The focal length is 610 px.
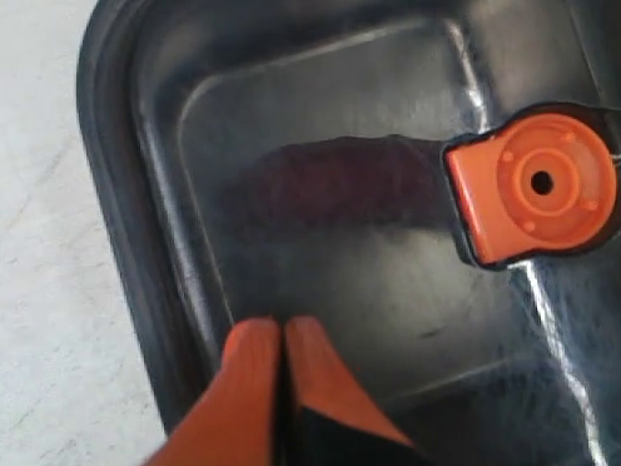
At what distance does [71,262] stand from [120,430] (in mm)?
53

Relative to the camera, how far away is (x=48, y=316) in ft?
0.606

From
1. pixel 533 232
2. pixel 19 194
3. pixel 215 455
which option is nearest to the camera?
pixel 215 455

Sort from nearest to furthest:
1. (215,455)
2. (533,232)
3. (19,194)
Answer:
1. (215,455)
2. (533,232)
3. (19,194)

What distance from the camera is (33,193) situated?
0.604 feet

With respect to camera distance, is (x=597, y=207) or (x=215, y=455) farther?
(x=597, y=207)

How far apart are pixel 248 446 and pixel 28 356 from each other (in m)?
0.133

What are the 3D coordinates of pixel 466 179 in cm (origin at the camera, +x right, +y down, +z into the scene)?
(3.4, -1.2, 13.5)

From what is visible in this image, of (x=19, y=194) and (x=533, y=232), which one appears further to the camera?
(x=19, y=194)

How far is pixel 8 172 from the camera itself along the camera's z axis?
7.21 inches

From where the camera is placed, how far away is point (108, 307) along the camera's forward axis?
187 mm

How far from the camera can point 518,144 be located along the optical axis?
138 mm

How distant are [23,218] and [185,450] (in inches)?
5.30

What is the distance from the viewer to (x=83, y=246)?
0.611 ft

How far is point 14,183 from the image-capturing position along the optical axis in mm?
183

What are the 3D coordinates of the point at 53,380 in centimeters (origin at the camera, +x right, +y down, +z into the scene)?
(-7.7, 4.4, 18.5)

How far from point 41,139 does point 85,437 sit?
3.59 inches

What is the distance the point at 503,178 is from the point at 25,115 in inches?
5.50

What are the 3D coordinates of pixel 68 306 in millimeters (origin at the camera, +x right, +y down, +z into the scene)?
(-74, 22, 186)

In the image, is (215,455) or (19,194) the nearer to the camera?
(215,455)

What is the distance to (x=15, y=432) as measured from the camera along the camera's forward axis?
18.3cm

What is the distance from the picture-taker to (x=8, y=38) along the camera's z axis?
0.183 m

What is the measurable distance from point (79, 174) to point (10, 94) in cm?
3.2
